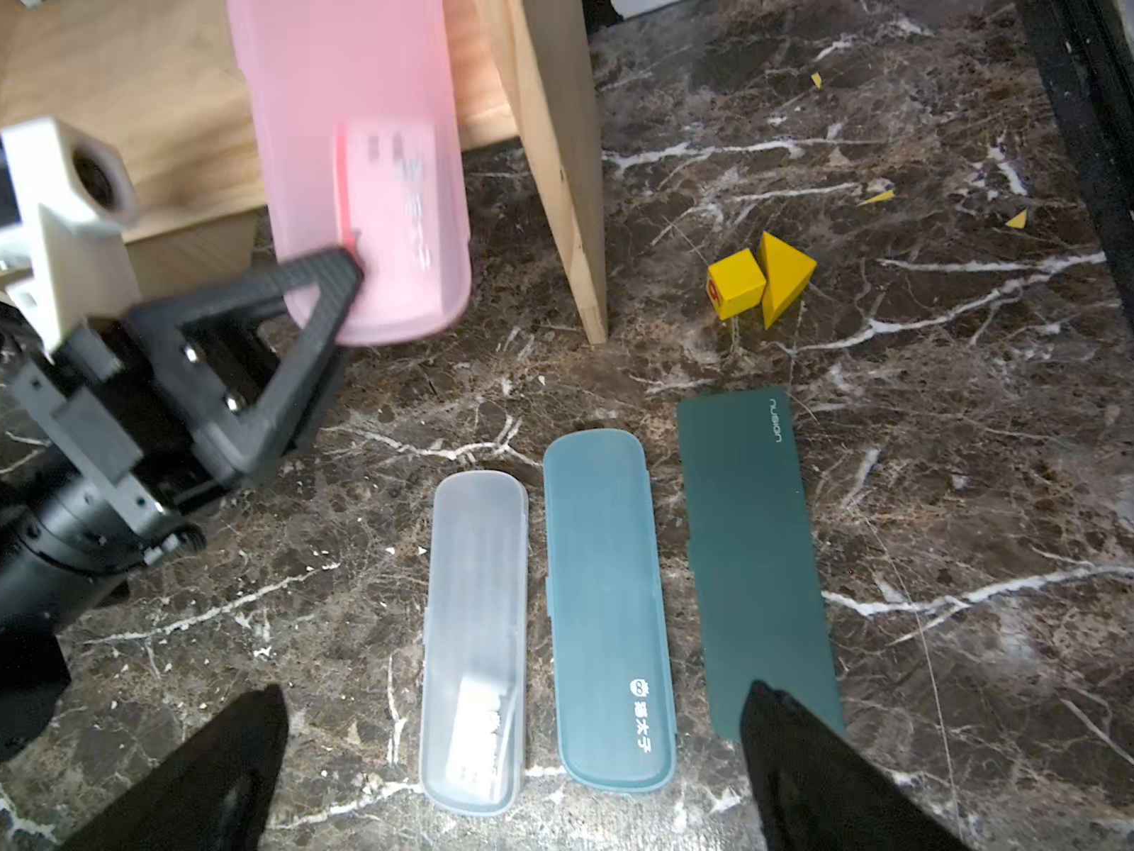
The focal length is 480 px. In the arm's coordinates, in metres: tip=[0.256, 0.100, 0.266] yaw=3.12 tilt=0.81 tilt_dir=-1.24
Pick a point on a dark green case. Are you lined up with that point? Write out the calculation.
Dark green case: pixel (752, 559)
Going straight down, the gripper lands at: (633, 625)
Offset right in the image ≈ 0.075 m
Offset up in the image ≈ 0.039 m
Image right, in the arm's axes = (cos(yaw), sin(yaw)) = (cos(3.12), sin(3.12)) = (-1.000, 0.022)
Image up, in the arm's axes = (-sin(yaw), cos(yaw)) = (-0.022, -1.000)
Move = offset right * image right + offset up * image up = 0.075 * (-1.000, 0.022) + 0.039 * (-0.022, -1.000) = (-0.076, -0.037) m
Goal = tip + move = (0.256, 0.100) + (-0.076, -0.037) = (0.180, 0.063) m
Distance to move = sqrt((-0.076)^2 + (-0.037)^2) = 0.085 m
Lined up (within 0.02 m)? 0.085 >= 0.02, so no
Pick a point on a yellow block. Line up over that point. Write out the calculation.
Yellow block: pixel (733, 276)
Going straight down, the gripper lands at: (633, 625)
Offset right in the image ≈ 0.084 m
Offset up in the image ≈ 0.218 m
Image right, in the arm's axes = (cos(yaw), sin(yaw)) = (cos(3.12), sin(3.12)) = (-1.000, 0.022)
Image up, in the arm's axes = (-sin(yaw), cos(yaw)) = (-0.022, -1.000)
Move = offset right * image right + offset up * image up = 0.084 * (-1.000, 0.022) + 0.218 * (-0.022, -1.000) = (-0.089, -0.216) m
Goal = tip + move = (0.256, 0.100) + (-0.089, -0.216) = (0.167, -0.116) m
Distance to move = sqrt((-0.089)^2 + (-0.216)^2) = 0.234 m
Lined up before the move (within 0.02 m)? 0.234 >= 0.02, so no
